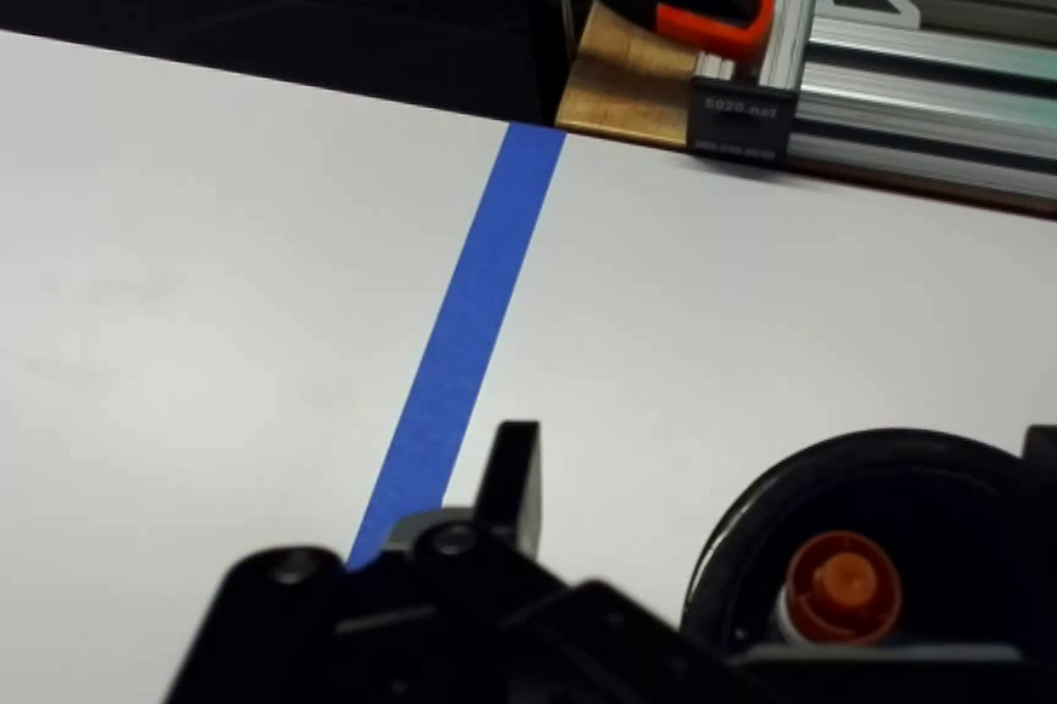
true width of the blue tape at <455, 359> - 2.3 cm
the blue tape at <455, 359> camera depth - 31.3 cm
